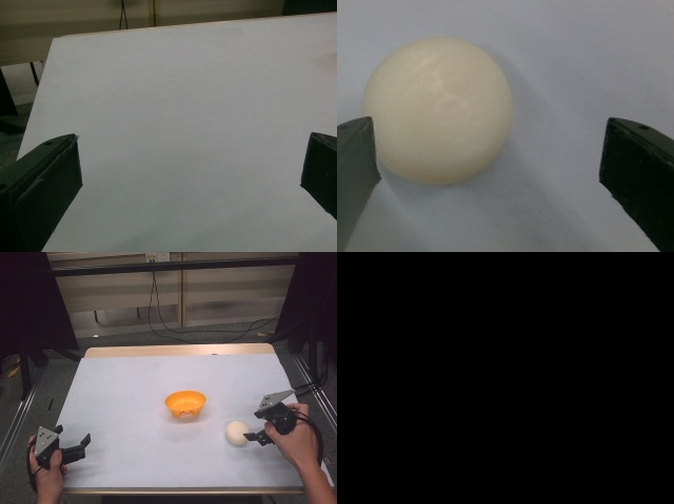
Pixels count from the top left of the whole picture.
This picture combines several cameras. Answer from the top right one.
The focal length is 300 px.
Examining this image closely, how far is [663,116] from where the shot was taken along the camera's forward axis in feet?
0.56

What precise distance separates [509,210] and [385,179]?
63 millimetres

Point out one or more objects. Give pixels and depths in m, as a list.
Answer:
- ball (438, 110): 0.119 m

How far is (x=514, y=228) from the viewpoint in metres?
0.14

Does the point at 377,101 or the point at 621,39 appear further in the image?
the point at 621,39

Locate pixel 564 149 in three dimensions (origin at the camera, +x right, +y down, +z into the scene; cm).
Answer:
(2.9, 1.2, 15.9)

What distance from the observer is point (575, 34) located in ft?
0.59

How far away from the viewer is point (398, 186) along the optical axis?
0.14 m

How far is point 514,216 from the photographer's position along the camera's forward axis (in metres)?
0.15

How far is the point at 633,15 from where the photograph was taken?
188 millimetres

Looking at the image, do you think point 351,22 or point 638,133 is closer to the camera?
point 638,133

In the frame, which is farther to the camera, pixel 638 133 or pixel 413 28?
pixel 413 28

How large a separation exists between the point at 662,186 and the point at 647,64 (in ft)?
0.39

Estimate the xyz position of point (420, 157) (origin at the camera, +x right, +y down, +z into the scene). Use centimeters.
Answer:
(-3.4, 1.3, 11.4)

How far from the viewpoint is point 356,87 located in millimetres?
154

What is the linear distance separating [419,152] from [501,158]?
0.167 feet

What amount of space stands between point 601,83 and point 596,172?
0.165ft

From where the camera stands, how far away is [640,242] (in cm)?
15.0
